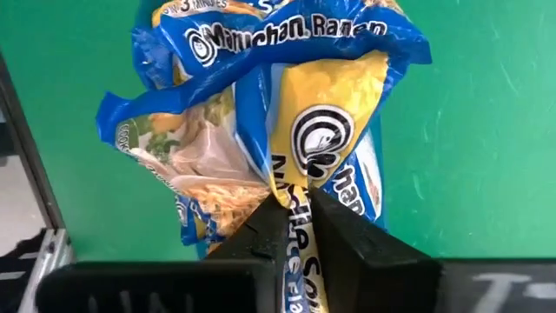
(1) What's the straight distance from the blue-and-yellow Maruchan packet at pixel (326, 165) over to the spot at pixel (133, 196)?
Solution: Straight line: 218 mm.
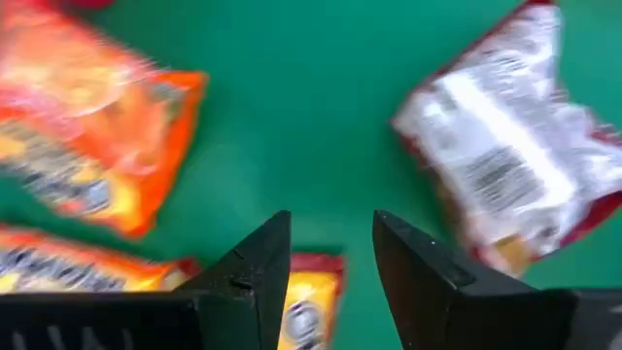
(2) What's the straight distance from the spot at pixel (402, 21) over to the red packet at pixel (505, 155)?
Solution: Straight line: 101 mm.
